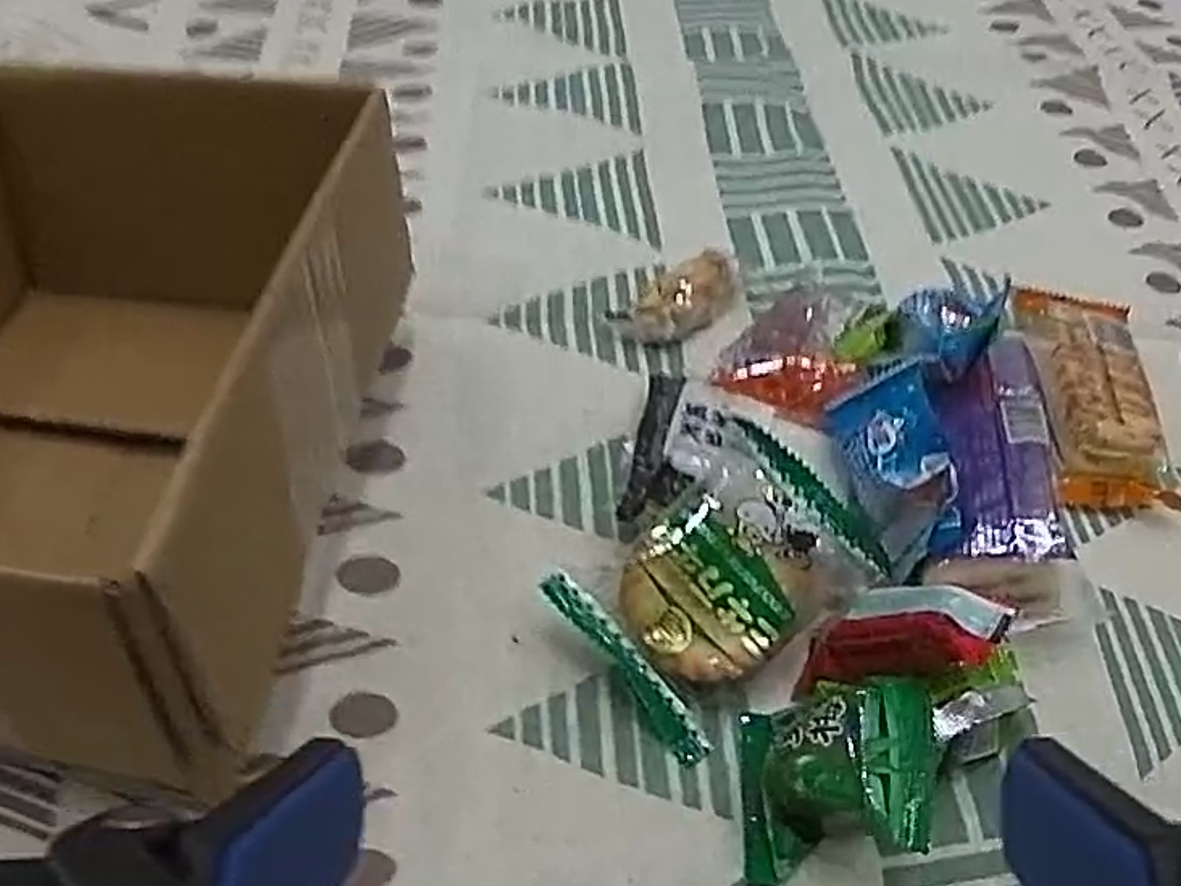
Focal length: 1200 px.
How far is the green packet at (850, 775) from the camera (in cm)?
30.6
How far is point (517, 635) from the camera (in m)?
0.334
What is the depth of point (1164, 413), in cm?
43.9
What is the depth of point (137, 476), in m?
0.347
